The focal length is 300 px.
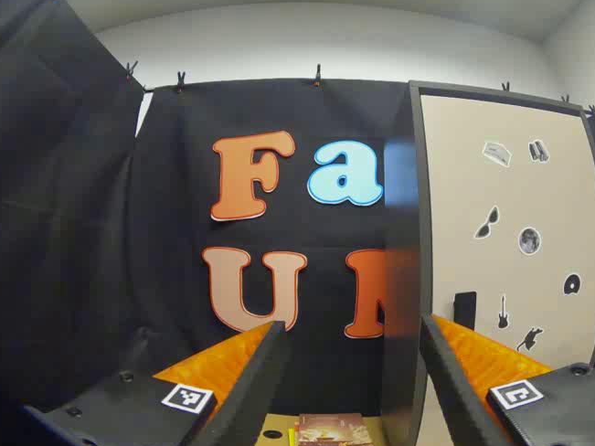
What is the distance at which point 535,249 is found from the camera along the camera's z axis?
1.056ft

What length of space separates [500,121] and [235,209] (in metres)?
0.755

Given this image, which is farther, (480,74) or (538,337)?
(480,74)

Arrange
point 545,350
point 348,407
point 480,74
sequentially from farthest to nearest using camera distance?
point 480,74 > point 348,407 > point 545,350

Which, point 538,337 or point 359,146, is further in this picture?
point 359,146

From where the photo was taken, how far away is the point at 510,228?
0.333 m

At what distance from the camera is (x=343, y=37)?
1690mm

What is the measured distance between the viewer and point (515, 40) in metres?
1.482

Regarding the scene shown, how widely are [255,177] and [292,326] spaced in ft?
1.729

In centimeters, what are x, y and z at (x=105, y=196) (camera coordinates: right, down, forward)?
(-62.1, -7.2, 78.7)

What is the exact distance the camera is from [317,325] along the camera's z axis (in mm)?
799

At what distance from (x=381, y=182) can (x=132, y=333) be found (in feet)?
3.175

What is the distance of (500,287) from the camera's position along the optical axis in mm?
326

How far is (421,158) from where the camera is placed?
379 mm

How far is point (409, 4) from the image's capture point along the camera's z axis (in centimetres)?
153.2

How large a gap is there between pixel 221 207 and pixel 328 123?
48.1 cm

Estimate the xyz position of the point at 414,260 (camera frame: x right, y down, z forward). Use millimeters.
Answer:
(167, 65, 397)

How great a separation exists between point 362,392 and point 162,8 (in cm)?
319.4

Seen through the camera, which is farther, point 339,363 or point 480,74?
point 480,74

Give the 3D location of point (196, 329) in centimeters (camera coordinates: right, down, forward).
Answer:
(-35.0, 40.7, 88.4)

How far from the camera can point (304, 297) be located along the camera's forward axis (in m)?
0.812

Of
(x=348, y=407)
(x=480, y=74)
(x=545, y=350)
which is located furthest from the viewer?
(x=480, y=74)

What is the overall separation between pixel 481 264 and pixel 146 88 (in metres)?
1.347
